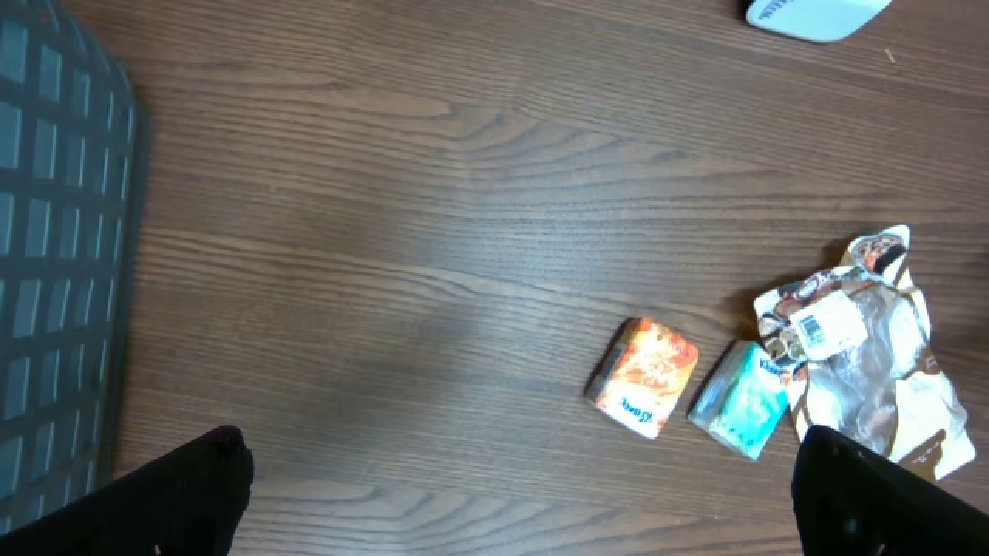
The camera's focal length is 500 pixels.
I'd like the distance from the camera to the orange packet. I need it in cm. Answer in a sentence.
The distance between the lens and the orange packet is 35.4 cm.
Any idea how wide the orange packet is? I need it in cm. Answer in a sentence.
The orange packet is approximately 5.7 cm in width.
